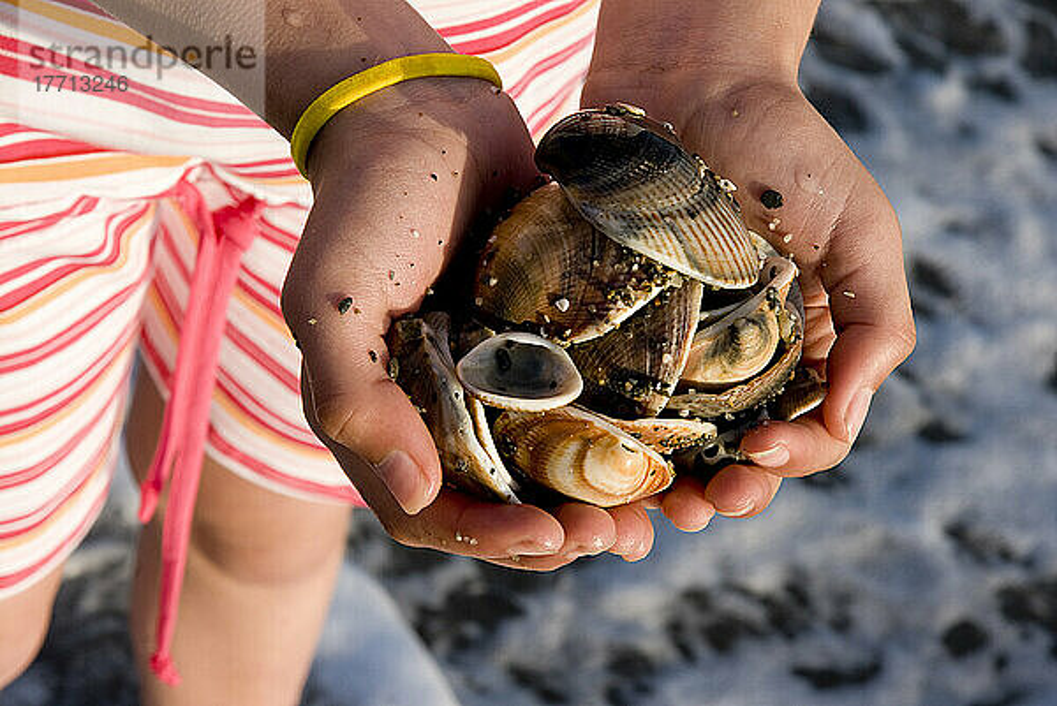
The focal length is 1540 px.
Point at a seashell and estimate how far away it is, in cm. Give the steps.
Location: (650, 194)
Opposite edges: (555, 124), (756, 273)
Apparent size = √((756 - 555)² + (273 - 124)²) = 250 px
Real size ≈ 6.6 cm
Distance = focal length × real size / apparent size = 1540 × 6.6 / 250 = 40.7 cm
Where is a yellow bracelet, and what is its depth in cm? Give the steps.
Location: (379, 83)
Opposite edges: (295, 125), (478, 57)
Apparent size = √((478 - 295)² + (125 - 57)²) = 195 px
Real size ≈ 5.0 cm
Distance = focal length × real size / apparent size = 1540 × 5.0 / 195 = 39.5 cm
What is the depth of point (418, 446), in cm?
37.9
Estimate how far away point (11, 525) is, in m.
0.503
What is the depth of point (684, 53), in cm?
46.7
